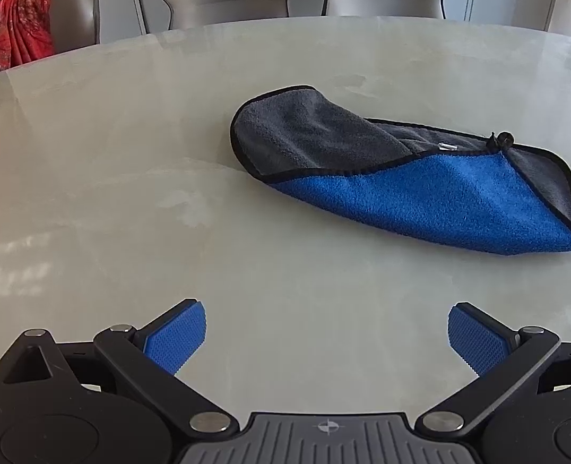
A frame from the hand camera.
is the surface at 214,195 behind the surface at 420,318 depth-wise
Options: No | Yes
Yes
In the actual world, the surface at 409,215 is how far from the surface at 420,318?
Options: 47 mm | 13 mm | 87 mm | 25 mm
87 mm
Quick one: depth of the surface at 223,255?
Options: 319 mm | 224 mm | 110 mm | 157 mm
319 mm
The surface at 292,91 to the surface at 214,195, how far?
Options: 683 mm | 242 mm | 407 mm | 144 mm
144 mm
